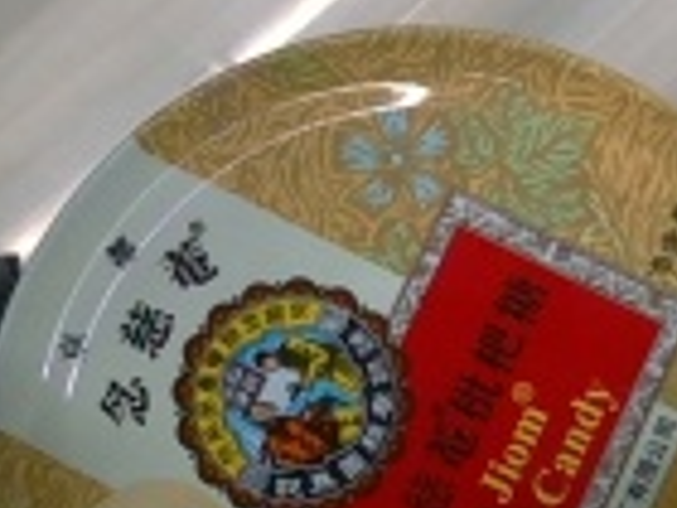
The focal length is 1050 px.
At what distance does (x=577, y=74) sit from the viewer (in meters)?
0.081

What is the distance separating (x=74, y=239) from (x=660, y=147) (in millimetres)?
45

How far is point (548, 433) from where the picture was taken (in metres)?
0.079

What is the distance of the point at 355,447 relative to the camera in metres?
0.078

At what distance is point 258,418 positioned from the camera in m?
0.078

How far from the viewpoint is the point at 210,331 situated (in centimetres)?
7.9

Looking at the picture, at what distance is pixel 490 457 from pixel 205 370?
22 millimetres

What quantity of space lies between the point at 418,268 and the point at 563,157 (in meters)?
0.014

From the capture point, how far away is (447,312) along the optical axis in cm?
7.9

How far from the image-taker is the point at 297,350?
0.079 m

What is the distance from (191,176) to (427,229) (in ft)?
0.060

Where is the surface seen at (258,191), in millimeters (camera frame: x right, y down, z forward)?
(-6, -5, 80)

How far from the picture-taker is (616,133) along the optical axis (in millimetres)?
81

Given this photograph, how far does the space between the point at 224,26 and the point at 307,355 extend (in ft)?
0.509

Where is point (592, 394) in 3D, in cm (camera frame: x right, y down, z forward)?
(1.9, 1.0, 7.9)

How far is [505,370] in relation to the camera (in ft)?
0.259

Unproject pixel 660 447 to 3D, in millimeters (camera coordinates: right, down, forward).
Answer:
(24, 14, 79)

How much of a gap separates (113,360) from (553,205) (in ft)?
0.116
